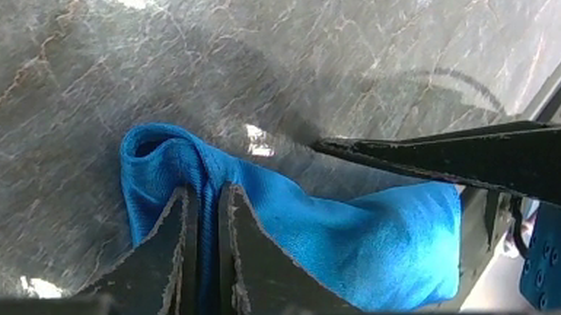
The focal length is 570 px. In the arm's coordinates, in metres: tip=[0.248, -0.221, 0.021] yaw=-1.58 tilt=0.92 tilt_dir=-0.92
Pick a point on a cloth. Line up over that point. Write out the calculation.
Cloth: at (385, 250)
Where the gripper would land: (167, 179)
Gap right in the picture ~ 0.071 m
Gap up in the picture ~ -0.041 m
Picture right, in the arm's axes = (cos(yaw), sin(yaw)) = (cos(-1.58), sin(-1.58)) = (-0.009, -1.000)
Picture up, in the arm's axes = (-sin(yaw), cos(yaw)) = (1.000, -0.009)
Move = gap right * picture right + gap up * picture up = 0.071 * (-0.009, -1.000) + (-0.041) * (1.000, -0.009) = (-0.042, -0.071) m
New position = tip + move = (0.248, -0.221) + (-0.042, -0.071) = (0.206, -0.292) m
Distance to move = sqrt((-0.042)**2 + (-0.071)**2) = 0.082 m
Lined up to begin with (within 0.02 m)? 0.082 >= 0.02, so no
